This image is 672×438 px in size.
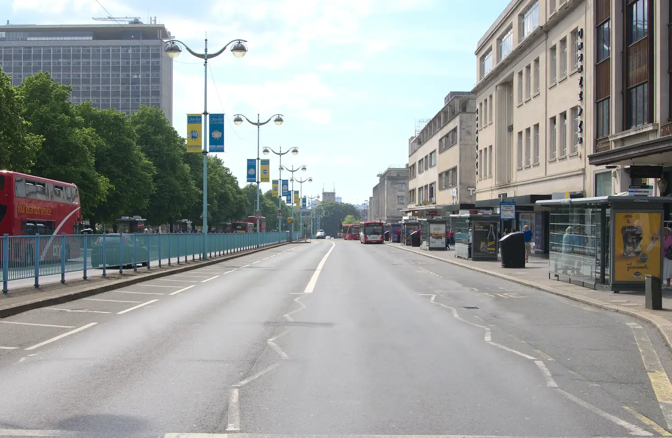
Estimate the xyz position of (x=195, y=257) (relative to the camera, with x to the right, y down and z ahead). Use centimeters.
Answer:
(-758, 207, 3454)

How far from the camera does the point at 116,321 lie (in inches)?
463

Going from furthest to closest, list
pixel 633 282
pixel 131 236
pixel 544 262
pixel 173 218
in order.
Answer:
pixel 173 218
pixel 544 262
pixel 131 236
pixel 633 282

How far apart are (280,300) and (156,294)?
147 inches

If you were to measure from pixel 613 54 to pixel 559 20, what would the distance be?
7977mm

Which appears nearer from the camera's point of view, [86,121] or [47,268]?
[47,268]

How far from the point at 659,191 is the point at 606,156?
2.80m

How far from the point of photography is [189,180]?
65.1 meters

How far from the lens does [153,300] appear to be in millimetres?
15194

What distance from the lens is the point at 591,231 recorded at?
17405 millimetres

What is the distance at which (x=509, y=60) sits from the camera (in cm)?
4308

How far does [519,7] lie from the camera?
1630 inches

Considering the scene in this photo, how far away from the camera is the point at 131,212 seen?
2267 inches

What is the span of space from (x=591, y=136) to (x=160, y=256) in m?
20.2

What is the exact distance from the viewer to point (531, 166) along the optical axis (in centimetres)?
3911

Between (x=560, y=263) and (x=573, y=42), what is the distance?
1716cm

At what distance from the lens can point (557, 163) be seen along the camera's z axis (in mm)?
34769

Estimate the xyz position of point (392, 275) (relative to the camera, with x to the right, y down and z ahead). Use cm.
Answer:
(212, 210, 2398)

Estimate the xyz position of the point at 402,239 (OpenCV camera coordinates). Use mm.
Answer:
(7579, 2345, 72756)

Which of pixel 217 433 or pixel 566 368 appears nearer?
pixel 217 433

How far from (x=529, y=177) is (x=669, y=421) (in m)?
35.2

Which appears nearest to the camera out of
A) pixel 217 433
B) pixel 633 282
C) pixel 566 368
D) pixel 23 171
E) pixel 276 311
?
pixel 217 433

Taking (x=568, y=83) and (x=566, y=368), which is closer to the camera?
(x=566, y=368)
